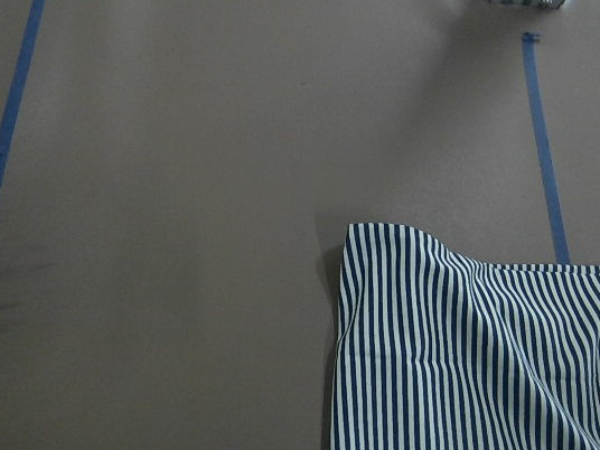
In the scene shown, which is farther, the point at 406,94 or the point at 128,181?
the point at 406,94

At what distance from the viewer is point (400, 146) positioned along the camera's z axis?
15.56 inches

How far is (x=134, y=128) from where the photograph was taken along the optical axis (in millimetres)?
374

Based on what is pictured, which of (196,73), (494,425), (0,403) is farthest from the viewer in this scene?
(196,73)

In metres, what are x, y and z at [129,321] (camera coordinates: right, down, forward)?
(-0.108, 0.061, 0.323)

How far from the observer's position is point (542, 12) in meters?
0.46

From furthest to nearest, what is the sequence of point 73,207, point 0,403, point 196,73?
point 196,73
point 73,207
point 0,403

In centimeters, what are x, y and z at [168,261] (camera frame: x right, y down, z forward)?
(-8.7, 2.4, 34.1)

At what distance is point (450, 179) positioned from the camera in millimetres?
390

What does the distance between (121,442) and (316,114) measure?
260 millimetres

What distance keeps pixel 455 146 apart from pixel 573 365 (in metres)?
0.17

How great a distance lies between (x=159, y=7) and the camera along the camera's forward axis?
416 mm

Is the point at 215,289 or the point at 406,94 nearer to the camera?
the point at 215,289

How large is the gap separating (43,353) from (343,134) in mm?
252

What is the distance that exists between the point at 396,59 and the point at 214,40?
146 mm

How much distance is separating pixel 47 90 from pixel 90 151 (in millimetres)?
62

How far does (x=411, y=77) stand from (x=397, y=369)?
0.748 feet

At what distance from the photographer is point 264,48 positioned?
413 mm

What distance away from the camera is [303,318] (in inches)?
13.35

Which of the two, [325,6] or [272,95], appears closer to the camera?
[272,95]

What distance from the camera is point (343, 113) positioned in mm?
400

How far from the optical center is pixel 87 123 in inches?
14.59

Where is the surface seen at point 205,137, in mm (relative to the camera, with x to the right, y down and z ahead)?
(-69, -64, 378)
